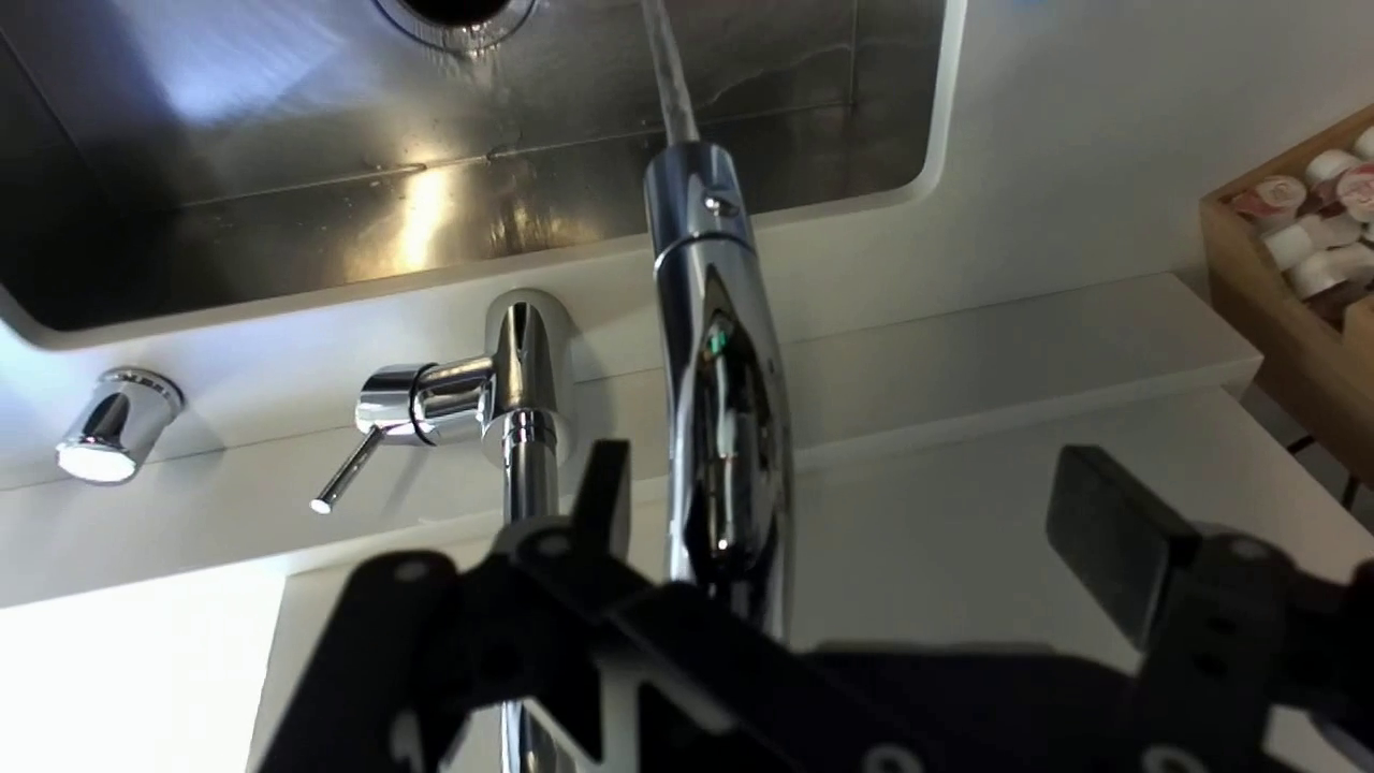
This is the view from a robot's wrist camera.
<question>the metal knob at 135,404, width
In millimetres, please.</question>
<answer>43 millimetres</answer>
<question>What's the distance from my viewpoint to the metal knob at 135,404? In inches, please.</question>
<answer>18.5 inches</answer>
